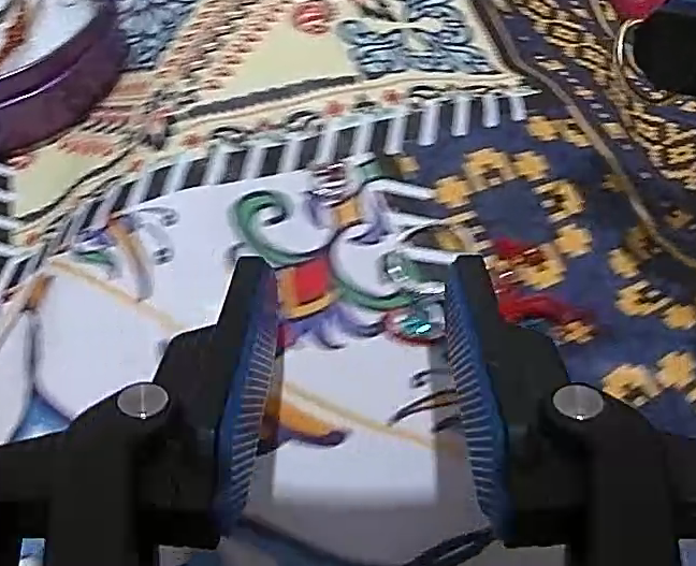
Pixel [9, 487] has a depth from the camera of 0.07 meters.
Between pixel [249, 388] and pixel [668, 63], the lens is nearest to pixel [249, 388].
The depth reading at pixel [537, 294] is 0.16 meters.
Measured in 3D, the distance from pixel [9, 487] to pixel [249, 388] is 0.04 meters.
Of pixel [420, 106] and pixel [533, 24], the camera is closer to pixel [420, 106].
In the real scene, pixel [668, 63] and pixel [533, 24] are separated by 0.12 meters, point to point.
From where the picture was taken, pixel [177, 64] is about 0.18 meters away.
